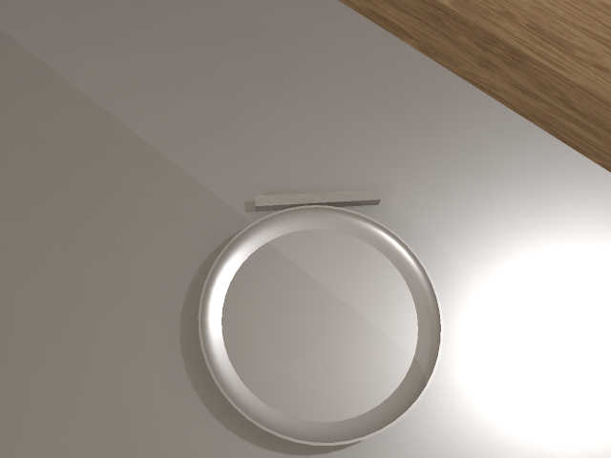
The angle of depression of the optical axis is 64 degrees.
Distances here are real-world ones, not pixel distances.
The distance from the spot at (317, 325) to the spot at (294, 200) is 5 inches.
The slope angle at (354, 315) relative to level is 0 degrees.
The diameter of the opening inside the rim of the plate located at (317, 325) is 8 inches.
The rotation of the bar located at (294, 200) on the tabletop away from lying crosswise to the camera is 6 degrees.
